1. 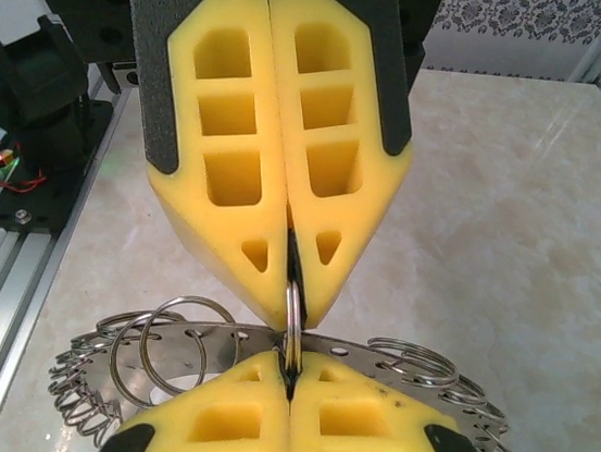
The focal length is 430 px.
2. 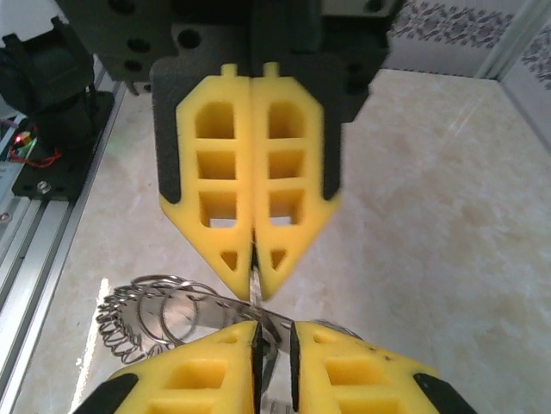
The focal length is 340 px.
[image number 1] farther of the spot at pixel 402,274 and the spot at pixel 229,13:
The spot at pixel 402,274.
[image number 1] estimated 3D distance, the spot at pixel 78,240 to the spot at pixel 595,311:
0.503 meters.
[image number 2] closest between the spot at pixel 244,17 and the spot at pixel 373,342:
The spot at pixel 244,17.
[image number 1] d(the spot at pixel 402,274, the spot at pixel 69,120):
0.359 meters.
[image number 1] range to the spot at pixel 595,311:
0.419 meters.
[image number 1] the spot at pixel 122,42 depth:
0.111 meters.
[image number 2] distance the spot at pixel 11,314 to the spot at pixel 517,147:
0.738 meters.
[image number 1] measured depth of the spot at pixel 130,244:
0.405 meters.
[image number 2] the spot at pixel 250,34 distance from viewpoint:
0.091 meters.
